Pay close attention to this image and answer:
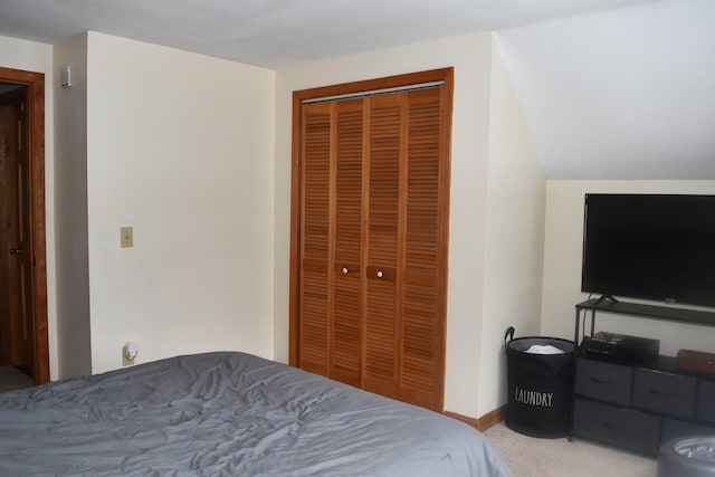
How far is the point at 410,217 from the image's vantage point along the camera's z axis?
3539mm

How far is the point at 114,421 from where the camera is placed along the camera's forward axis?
6.32 feet

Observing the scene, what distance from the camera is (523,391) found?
10.9ft

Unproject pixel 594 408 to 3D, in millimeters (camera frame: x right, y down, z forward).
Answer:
(1297, 928, 3184)

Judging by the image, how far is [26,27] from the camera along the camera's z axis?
10.6 ft

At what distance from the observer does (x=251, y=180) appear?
165 inches

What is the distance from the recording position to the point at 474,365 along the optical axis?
3301 mm

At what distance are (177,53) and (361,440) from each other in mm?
2845

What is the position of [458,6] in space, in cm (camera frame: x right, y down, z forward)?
(47, -108, 272)

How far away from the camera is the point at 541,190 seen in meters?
3.77

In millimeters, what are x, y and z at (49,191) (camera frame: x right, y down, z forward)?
(-1916, -292, 3627)

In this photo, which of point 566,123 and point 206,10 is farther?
point 566,123

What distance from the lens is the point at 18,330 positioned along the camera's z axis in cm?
436

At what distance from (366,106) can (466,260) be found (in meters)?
1.19

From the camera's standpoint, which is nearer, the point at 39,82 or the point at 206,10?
the point at 206,10

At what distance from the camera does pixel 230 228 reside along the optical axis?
4078mm

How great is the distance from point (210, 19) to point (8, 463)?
2247mm

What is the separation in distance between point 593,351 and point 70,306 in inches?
121

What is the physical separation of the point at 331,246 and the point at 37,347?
195 centimetres

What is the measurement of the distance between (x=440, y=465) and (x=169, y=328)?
249 centimetres
